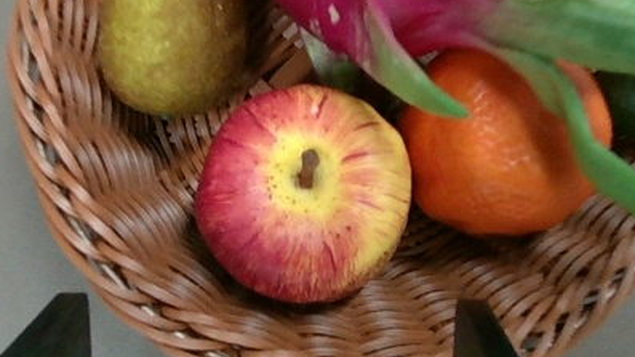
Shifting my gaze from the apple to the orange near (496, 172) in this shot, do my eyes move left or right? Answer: right
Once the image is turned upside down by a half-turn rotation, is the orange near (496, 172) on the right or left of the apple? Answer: left
